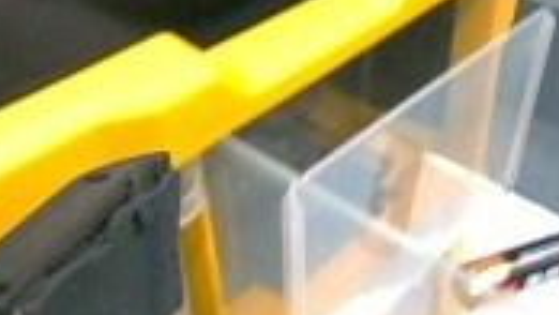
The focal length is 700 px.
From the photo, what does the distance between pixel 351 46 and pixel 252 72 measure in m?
0.032

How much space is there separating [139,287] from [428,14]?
17.2 centimetres

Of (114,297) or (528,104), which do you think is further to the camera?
(528,104)

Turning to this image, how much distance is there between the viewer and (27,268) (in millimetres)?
70

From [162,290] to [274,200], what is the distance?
0.056 metres

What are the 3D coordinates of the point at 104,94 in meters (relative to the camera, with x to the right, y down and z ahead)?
(-0.029, -0.011, 0.127)

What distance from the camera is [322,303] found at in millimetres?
156

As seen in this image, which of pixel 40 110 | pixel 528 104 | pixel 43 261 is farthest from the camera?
pixel 528 104

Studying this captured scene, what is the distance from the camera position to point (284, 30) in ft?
0.524

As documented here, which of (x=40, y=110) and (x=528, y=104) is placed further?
(x=528, y=104)

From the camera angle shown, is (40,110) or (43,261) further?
(40,110)

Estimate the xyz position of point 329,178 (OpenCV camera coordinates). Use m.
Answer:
(0.011, 0.004, 0.148)

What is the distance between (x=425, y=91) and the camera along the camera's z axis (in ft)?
0.546

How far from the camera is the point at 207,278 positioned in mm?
174

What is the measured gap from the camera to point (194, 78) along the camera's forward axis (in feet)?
0.436

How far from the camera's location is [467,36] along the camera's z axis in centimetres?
23.0

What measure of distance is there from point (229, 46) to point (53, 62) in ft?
0.116

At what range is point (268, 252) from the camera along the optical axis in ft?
0.519

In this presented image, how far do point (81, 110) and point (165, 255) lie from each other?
0.138 ft

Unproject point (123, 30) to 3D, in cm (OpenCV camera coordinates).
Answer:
(-3.0, -2.5, 14.6)

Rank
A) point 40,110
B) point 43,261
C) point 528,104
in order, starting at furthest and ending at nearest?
point 528,104 → point 40,110 → point 43,261

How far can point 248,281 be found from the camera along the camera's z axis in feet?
0.560

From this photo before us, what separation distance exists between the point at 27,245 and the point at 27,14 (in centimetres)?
9.0
